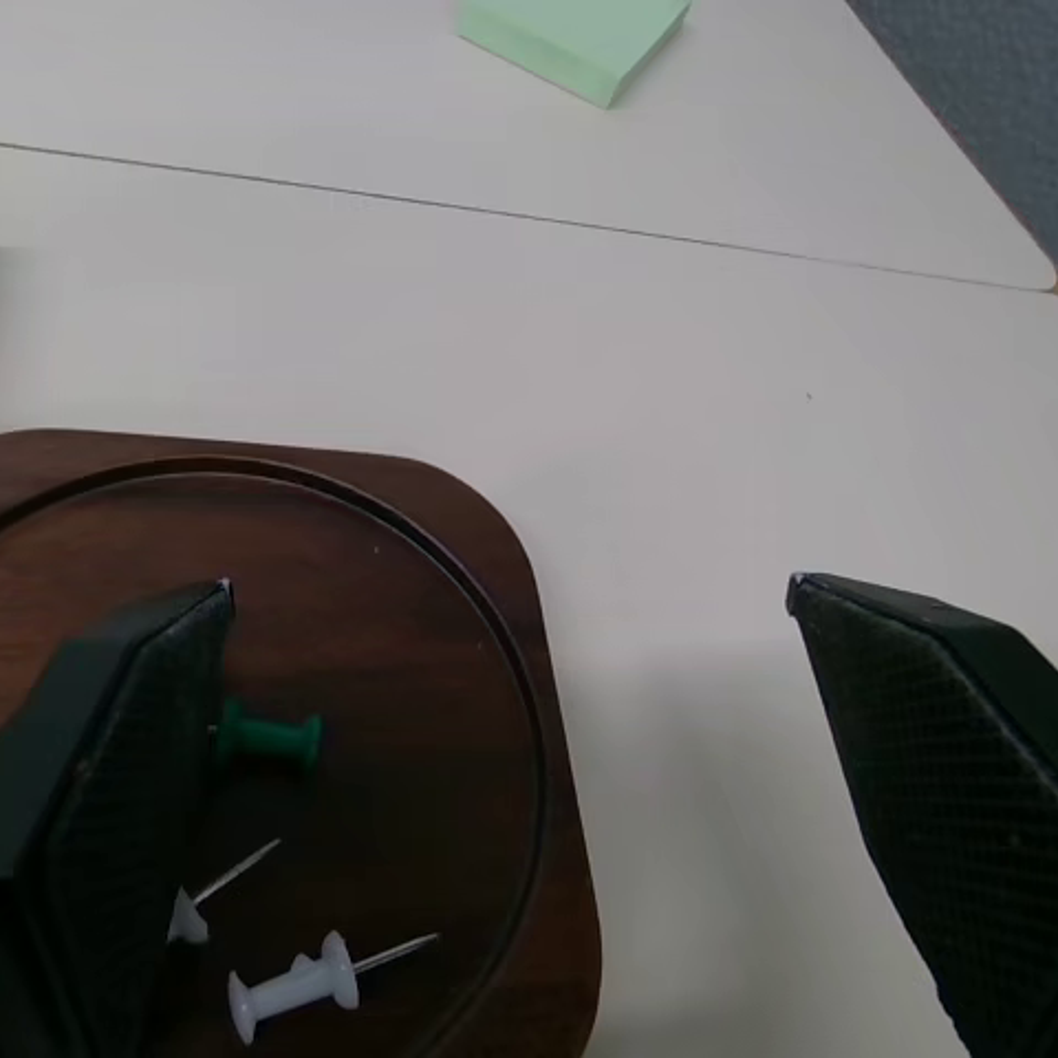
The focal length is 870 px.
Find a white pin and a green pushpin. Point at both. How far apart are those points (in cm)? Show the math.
White pin: at (331, 975), depth ≈ 10.3 cm
Green pushpin: at (243, 737), depth ≈ 11.4 cm
Offset across the image ≈ 2.9 cm
Depth offset = 11.4 − 10.3 = 1.1 cm
Distance = √(offset across the image² + depth offset²) = √(2.9² + 1.1²) = 3.1 cm
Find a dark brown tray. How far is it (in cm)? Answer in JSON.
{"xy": [389, 622], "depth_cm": 13.3}
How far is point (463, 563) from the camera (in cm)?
13.9
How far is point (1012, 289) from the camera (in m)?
0.268
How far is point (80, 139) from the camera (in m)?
0.196
